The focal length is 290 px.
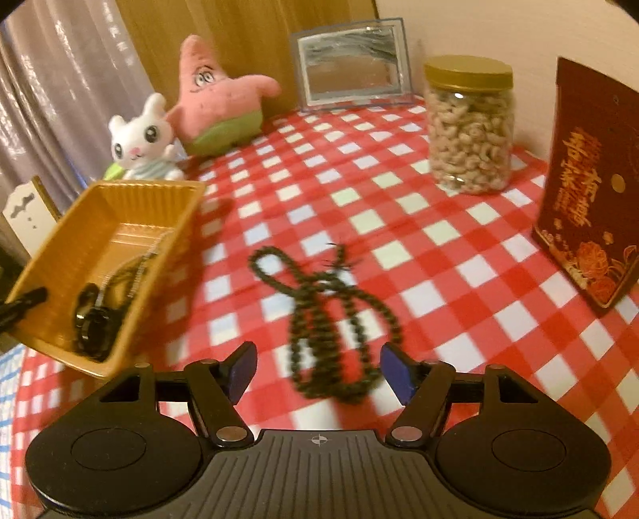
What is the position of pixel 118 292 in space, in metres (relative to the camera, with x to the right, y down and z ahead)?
(-0.258, 0.020, 0.322)

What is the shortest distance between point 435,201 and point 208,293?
26.1 centimetres

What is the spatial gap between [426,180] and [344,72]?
32.1cm

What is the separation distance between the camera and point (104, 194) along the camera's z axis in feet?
1.207

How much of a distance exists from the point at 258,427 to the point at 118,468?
6.89 inches

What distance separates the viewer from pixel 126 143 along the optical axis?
402 mm

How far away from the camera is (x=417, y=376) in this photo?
0.094 metres

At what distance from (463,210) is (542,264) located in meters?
0.103

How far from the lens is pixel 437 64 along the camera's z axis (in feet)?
0.722

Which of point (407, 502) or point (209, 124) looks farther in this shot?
point (209, 124)

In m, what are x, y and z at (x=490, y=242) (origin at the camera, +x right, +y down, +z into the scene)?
(0.160, -0.031, 0.246)

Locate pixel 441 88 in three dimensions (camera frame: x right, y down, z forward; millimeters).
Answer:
(120, -183, 232)

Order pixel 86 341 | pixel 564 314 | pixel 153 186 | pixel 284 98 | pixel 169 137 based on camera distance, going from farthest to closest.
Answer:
pixel 284 98
pixel 169 137
pixel 153 186
pixel 86 341
pixel 564 314

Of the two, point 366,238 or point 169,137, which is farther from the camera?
point 169,137

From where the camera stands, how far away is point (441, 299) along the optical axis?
0.739 feet

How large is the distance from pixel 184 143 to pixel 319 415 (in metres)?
0.513

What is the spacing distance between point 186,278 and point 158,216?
13.6 centimetres

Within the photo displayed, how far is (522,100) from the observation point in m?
0.287

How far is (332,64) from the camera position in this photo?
0.468 metres

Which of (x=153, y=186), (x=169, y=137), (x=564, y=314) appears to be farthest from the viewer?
(x=169, y=137)

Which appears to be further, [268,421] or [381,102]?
[381,102]

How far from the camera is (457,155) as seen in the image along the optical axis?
27.1cm

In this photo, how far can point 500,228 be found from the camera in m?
0.253
